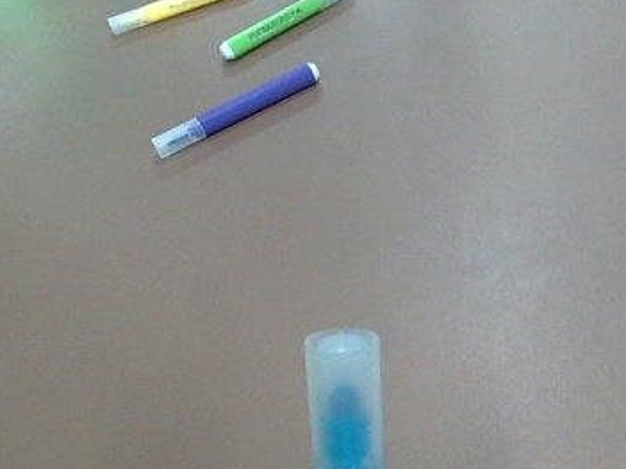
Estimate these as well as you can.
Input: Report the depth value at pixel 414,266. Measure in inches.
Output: It's 14.8 inches away.
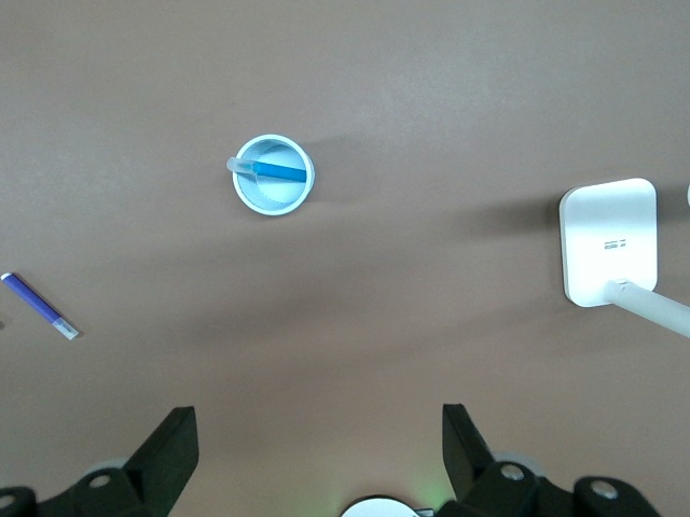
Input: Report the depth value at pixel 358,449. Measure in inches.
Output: It's 26.1 inches away.
